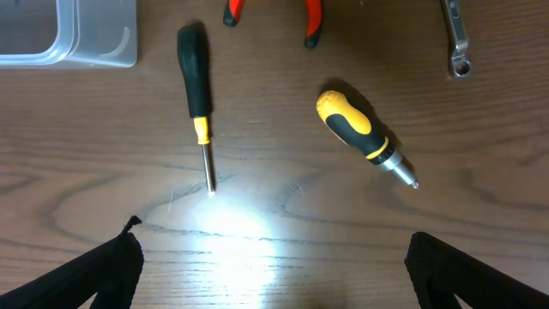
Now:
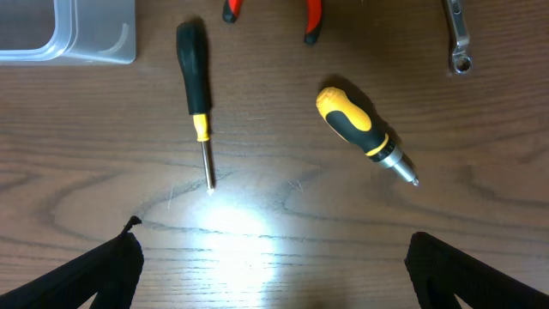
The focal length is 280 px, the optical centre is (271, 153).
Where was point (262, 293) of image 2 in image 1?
[263, 295]
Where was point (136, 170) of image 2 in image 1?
[137, 173]
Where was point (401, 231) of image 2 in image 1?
[402, 233]
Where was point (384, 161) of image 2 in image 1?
[384, 164]
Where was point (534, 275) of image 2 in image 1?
[534, 277]
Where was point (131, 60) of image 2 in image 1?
[132, 63]
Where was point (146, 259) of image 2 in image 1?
[146, 261]
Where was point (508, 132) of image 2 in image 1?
[507, 135]
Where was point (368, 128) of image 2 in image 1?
[368, 131]
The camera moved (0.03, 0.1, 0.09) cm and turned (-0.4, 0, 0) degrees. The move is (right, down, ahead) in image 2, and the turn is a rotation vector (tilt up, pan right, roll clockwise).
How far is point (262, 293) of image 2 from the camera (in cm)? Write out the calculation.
In image 1: (263, 295)
Lens distortion: small
Corrected for the turn = (263, 295) rotated by (0.4, 0, 0) degrees = (263, 293)
Shift in x = 263 - 262 = 1 px, too small to triangulate
Depth by eye ~ 28.0 cm
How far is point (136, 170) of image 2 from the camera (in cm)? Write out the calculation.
In image 1: (137, 173)
Lens distortion: small
Corrected for the turn = (137, 173) rotated by (0.4, 0, 0) degrees = (137, 171)
Shift in x = 137 - 136 = 1 px, too small to triangulate
Depth by eye ~ 26.7 cm
